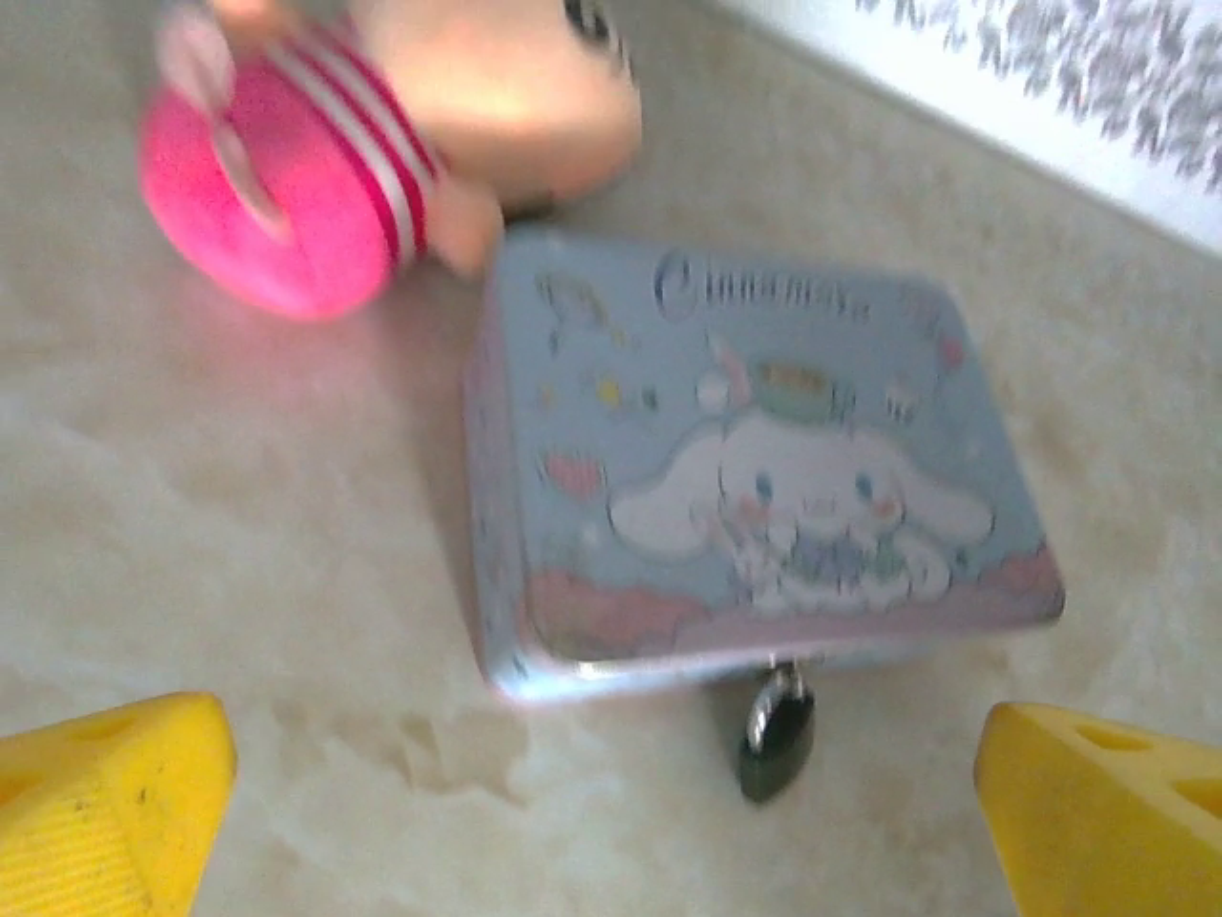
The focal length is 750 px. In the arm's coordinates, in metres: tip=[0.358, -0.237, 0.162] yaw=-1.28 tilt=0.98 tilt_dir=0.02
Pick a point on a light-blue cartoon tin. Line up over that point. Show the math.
Light-blue cartoon tin: at (745, 463)
Where the gripper would land: (417, 799)
Gap right in the image ≈ 0.071 m
Gap up in the image ≈ 0.086 m
Image right, in the arm's axes = (cos(yaw), sin(yaw)) = (cos(-1.28), sin(-1.28)) = (0.287, -0.958)
Image up, in the arm's axes = (-sin(yaw), cos(yaw)) = (0.958, 0.287)
Move = gap right * image right + gap up * image up = 0.071 * (0.287, -0.958) + 0.086 * (0.958, 0.287) = (0.103, -0.043) m
Goal = tip + move = (0.358, -0.237) + (0.103, -0.043) = (0.461, -0.280) m
Distance to move = sqrt(0.103^2 + (-0.043)^2) = 0.112 m
Lined up before moving (within 0.02 m)? 0.112 >= 0.02, so no
